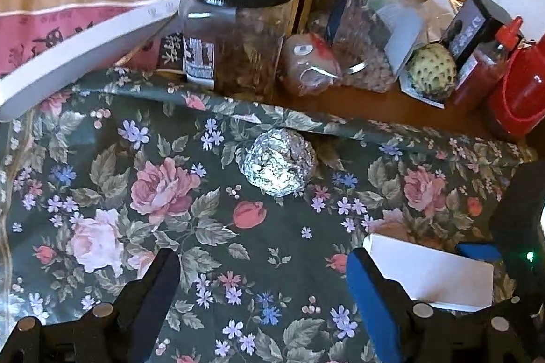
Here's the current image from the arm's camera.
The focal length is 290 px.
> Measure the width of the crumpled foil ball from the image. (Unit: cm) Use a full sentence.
The estimated width of the crumpled foil ball is 5.5 centimeters.
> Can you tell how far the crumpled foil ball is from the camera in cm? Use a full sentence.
As far as I can tell, the crumpled foil ball is 22.3 centimeters from the camera.
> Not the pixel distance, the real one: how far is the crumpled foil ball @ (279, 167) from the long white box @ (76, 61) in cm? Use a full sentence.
Between the crumpled foil ball and the long white box, the distance is 19.8 centimeters.
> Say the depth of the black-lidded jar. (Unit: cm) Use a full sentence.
The z-distance from the camera to the black-lidded jar is 18.9 centimeters.
